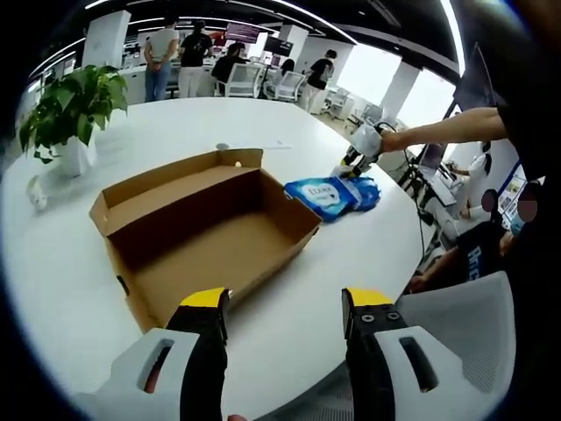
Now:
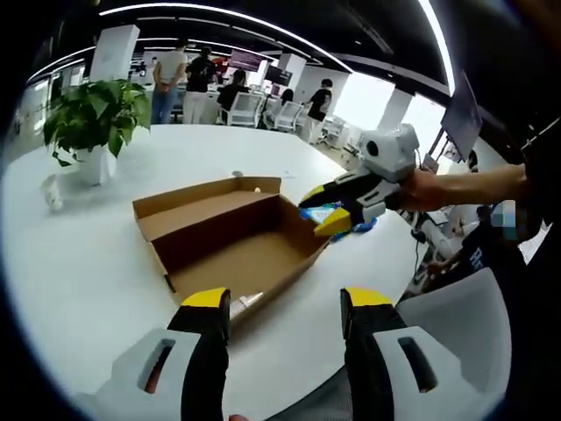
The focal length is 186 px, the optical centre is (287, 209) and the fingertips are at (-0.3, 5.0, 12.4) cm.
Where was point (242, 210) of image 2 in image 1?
[217, 187]
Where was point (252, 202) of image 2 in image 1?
[229, 178]
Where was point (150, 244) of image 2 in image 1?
[106, 239]
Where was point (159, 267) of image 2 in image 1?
[115, 265]
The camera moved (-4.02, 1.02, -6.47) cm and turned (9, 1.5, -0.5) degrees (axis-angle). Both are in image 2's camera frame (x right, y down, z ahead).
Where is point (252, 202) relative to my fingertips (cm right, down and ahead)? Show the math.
Match in image 1: (229, 178)
Lens distortion: too large to triangulate
Estimated depth ≈ 35.9 cm
Right of the camera = (x - centre x) × depth / focal length = (252 - 287) × 35.9 / 186 = -6.8 cm
Down from the camera = (y - centre y) × depth / focal length = (202 - 209) × 35.9 / 186 = -1.4 cm
From the fingertips = (right, down, depth) - fingertips = (-6.8, -1.4, 35.9) - (-0.3, 5.0, 12.4) = (-6.5, -6.4, 23.5) cm
Would the fingertips close on that exact spot? no
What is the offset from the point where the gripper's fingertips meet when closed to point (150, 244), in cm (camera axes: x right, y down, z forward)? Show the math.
Match in image 1: (106, 239)
Lens distortion: too large to triangulate
Estimated depth ≈ 20.5 cm
Right of the camera ≈ -19.2 cm
Down from the camera ≈ 4.9 cm
From the fingertips = (right, down, depth) - fingertips = (-19.2, 4.9, 20.5) - (-0.3, 5.0, 12.4) = (-18.9, -0.1, 8.1) cm
Would the fingertips close on that exact spot? no
